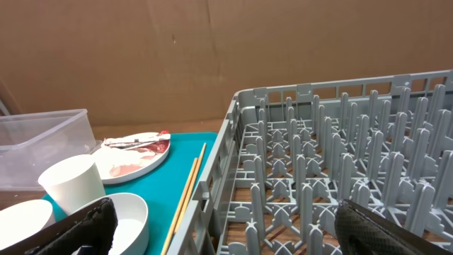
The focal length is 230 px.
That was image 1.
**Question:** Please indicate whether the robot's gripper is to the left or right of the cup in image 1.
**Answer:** right

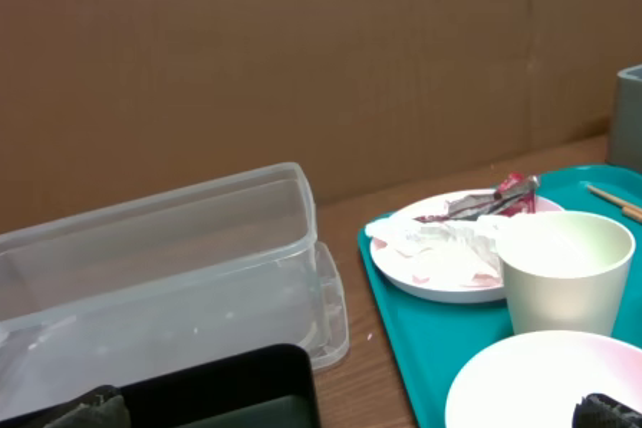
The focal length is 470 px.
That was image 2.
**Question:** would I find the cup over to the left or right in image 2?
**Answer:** right

